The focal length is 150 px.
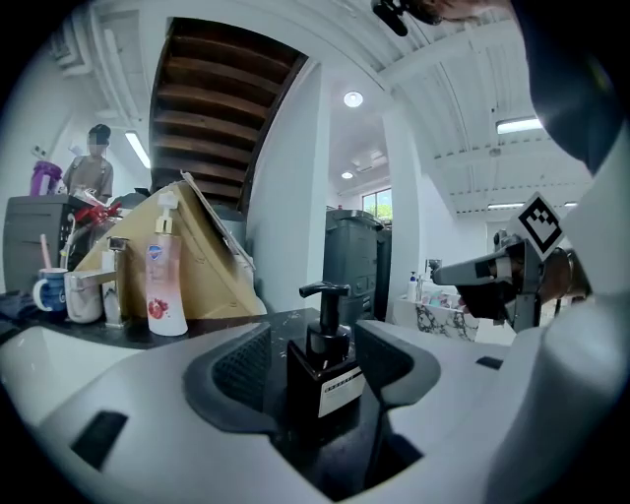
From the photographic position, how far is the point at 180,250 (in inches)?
8.91

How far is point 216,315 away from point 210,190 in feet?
6.460

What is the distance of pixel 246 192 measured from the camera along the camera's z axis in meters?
1.958

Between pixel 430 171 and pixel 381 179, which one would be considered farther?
pixel 381 179

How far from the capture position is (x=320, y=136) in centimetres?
72.2

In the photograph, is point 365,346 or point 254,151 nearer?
point 365,346

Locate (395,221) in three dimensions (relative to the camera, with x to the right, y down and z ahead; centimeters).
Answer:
(68.1, -26.1, 117.4)

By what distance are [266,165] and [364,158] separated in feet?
13.399

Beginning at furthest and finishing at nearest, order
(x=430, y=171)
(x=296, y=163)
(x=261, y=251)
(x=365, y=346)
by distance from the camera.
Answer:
(x=430, y=171)
(x=261, y=251)
(x=296, y=163)
(x=365, y=346)

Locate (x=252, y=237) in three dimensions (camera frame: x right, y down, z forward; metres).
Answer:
(-0.787, -0.182, 1.761)

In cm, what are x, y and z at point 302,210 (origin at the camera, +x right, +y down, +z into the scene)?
(-6.9, -22.3, 76.3)

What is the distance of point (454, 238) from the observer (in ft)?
13.058

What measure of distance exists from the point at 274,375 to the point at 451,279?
26.7 centimetres

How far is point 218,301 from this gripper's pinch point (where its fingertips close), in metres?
0.308

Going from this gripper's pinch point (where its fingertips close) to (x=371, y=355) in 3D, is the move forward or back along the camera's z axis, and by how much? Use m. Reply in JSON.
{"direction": "back", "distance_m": 0.038}

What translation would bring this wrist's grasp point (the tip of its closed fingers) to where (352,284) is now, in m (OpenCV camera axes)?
(0.227, 0.154, 0.805)

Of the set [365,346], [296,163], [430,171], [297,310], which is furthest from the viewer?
[430,171]

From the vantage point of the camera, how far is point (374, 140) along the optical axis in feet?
10.982

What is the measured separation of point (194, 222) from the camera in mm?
248

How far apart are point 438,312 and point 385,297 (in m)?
0.784

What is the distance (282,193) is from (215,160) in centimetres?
119.0

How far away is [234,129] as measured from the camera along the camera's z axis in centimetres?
116.1

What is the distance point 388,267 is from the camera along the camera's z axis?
1.366m

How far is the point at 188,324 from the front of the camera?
0.240 m

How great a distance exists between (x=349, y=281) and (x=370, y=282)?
0.820 ft

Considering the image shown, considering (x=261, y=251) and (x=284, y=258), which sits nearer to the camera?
(x=284, y=258)

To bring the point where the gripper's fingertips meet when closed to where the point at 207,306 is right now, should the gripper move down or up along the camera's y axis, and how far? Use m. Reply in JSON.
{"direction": "down", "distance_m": 0.071}
